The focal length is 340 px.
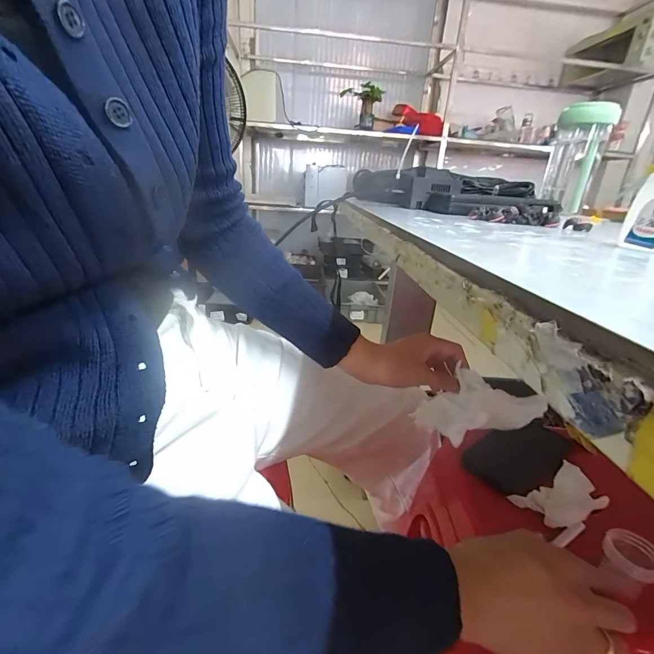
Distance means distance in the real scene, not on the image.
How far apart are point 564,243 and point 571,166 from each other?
338 mm

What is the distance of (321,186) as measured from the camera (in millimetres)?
2449

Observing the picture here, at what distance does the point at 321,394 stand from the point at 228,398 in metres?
0.152

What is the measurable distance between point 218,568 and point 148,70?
237 mm

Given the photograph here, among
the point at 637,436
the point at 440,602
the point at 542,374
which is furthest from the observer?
the point at 440,602

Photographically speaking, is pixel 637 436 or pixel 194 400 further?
pixel 194 400

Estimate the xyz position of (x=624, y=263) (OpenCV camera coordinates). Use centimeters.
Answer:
(21.0, -4.5, 24.1)

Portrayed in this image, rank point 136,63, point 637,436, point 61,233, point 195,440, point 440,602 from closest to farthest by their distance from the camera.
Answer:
point 637,436 < point 61,233 < point 136,63 < point 440,602 < point 195,440

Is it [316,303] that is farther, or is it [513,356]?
[316,303]

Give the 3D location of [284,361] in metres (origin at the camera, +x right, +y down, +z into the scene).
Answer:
(-0.051, 0.041, 0.416)

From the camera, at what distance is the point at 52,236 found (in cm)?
14.0

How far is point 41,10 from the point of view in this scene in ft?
0.440

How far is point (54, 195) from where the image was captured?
133 millimetres

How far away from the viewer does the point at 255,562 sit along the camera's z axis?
5.41 inches

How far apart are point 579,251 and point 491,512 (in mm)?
273

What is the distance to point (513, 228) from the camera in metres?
0.378

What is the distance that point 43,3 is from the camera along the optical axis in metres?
0.134

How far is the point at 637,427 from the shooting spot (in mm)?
71

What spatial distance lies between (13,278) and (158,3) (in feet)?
0.506

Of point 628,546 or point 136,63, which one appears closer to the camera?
point 136,63

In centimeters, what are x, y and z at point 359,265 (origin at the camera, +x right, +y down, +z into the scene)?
(25.4, -48.3, 268.2)

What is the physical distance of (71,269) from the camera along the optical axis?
0.156 metres

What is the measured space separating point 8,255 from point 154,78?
0.399 ft
